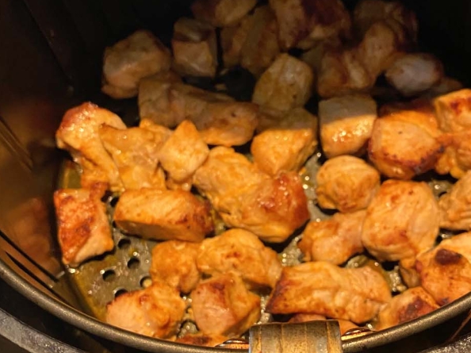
Taking its longest dimension, the pale meat chunk located at (329, 292) measures about 4.5 cm.
